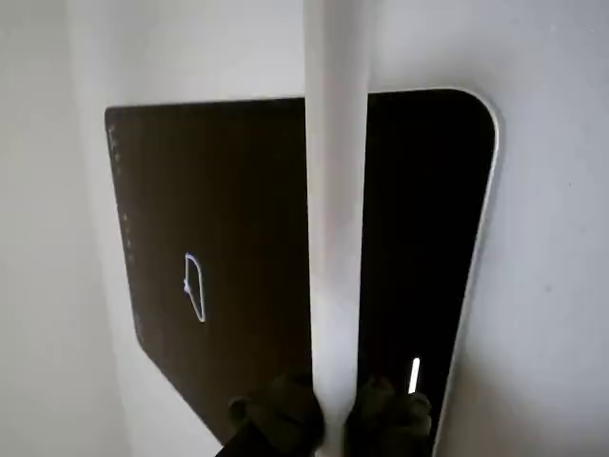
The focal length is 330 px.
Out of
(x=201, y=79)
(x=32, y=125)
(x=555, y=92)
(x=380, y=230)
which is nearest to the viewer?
(x=555, y=92)

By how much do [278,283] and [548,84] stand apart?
0.10 metres

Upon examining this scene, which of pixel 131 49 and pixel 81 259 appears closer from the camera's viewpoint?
pixel 131 49

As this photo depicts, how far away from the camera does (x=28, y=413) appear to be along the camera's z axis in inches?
15.61

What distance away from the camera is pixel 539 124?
7.0 cm

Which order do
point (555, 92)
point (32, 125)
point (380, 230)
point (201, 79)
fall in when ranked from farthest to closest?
point (32, 125)
point (201, 79)
point (380, 230)
point (555, 92)

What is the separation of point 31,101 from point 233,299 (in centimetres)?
31.0

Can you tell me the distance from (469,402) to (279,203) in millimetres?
89

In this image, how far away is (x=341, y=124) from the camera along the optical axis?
0.06 m

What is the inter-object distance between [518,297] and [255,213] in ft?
0.32

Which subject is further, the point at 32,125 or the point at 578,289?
the point at 32,125

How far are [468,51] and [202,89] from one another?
0.13m

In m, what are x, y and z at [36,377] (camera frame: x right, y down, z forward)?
(-0.285, 0.151, 0.391)

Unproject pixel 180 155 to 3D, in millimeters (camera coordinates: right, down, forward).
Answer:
(-54, -52, 183)

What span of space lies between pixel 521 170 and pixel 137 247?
26.2cm

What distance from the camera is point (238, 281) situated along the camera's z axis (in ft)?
0.54

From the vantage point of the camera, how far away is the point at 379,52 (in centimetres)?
9.2

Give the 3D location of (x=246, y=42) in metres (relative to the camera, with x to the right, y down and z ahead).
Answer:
(-0.013, -0.086, 0.137)

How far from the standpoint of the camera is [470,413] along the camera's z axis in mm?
95

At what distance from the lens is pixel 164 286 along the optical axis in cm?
24.7

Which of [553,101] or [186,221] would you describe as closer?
[553,101]

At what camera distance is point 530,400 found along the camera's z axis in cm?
8.2

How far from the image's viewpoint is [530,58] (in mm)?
69
